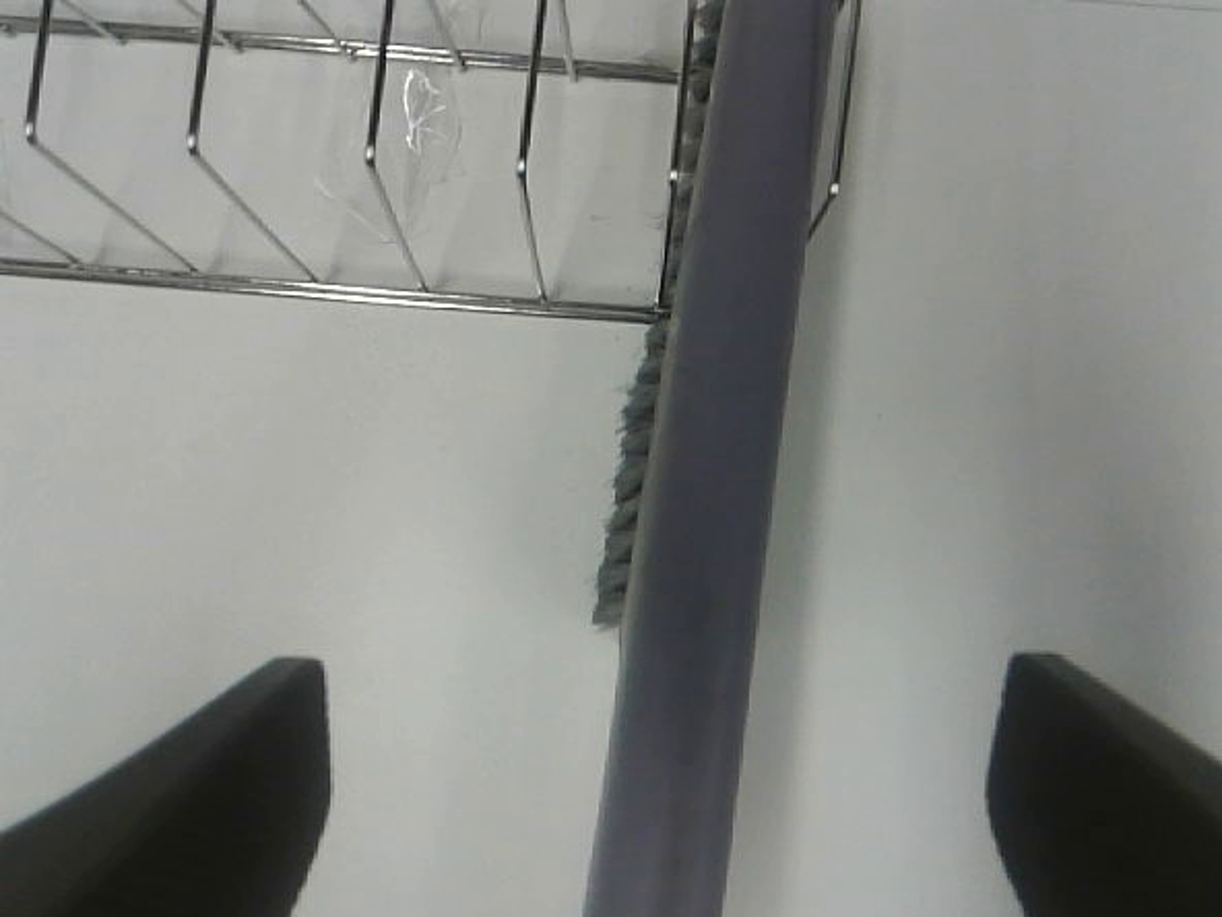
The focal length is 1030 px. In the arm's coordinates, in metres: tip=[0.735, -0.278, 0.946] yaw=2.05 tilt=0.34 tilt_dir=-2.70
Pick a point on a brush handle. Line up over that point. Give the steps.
Brush handle: at (690, 620)
Spot straight below the gripper: (640, 577)
Offset right in the picture ≈ 0.012 m
Offset up in the picture ≈ -0.009 m
Picture right, in the arm's axes = (cos(yaw), sin(yaw)) = (cos(2.05), sin(2.05)) = (-0.461, 0.887)
Picture up, in the arm's axes = (-sin(yaw), cos(yaw)) = (-0.887, -0.461)
Move = offset right × picture right + offset up × picture up = 0.012 × (-0.461, 0.887) + (-0.009) × (-0.887, -0.461) = (0.002, 0.015) m
Target = tip + move = (0.735, -0.278) + (0.002, 0.015) = (0.737, -0.263) m
Length of the move = √(0.002² + 0.015²) = 0.015 m
Lined up already (within 0.02 m)? 0.015 < 0.02, so yes
